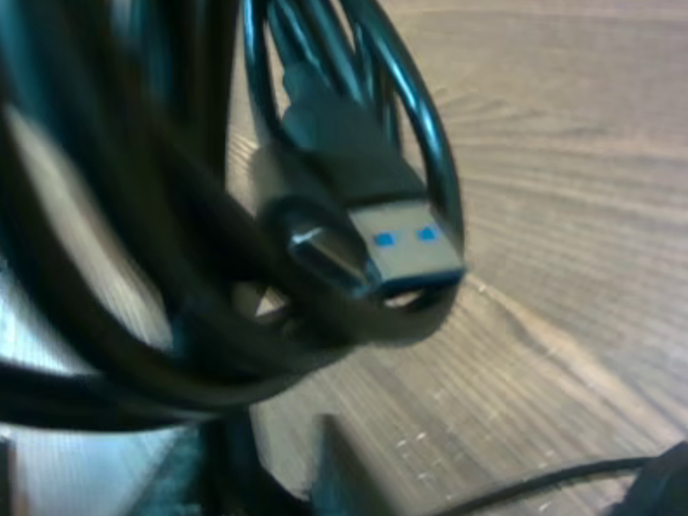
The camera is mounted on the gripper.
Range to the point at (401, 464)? Somewhere near 28.7 cm.
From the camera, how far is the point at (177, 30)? 7.9 cm.
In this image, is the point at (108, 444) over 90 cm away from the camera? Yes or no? No.
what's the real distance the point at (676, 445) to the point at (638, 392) I get 2.5 cm.
